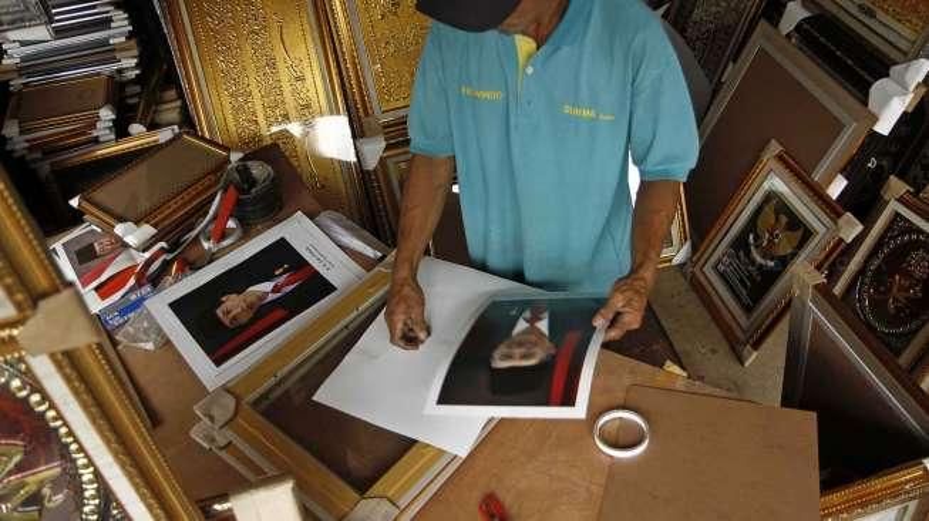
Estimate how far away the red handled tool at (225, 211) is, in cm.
161.0
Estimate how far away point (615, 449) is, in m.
1.02
